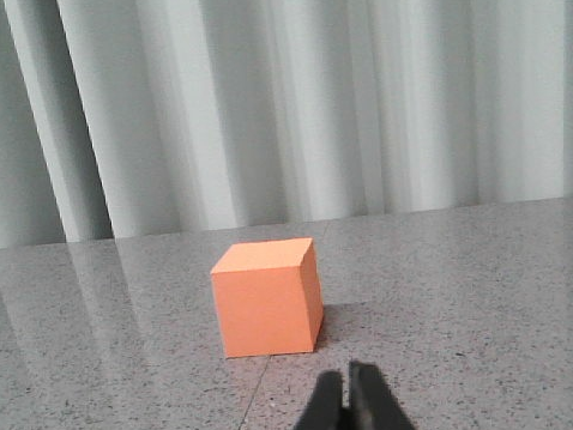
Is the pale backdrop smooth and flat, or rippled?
Rippled, with vertical folds
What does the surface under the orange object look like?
It is a grey, speckled surface that looks like stone.
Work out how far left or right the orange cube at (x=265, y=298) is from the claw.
Left 2.1 in.
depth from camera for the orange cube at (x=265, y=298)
About 15.2 in.
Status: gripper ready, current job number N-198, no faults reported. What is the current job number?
N-198
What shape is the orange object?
It is a cube-like block with flat faces.
